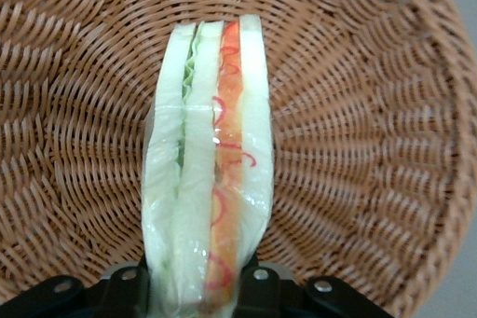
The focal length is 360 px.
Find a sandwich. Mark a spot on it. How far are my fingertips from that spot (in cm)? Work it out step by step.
Where the fingertips would meet: pixel (205, 246), depth ≈ 16.3 cm
Sandwich: pixel (203, 181), depth ≈ 13.8 cm
Forward = object depth − fingertip depth = 13.8 − 16.3 = -2.5 cm
Right of the fingertips ≈ 0.1 cm
Down from the fingertips ≈ -3.3 cm
Distance = √(forward² + right² + down²) = √((-2.5)² + 0.1² + (-3.3)²) = 4.1 cm
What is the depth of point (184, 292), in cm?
12.4
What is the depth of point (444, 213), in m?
0.199
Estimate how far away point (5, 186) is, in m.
0.213
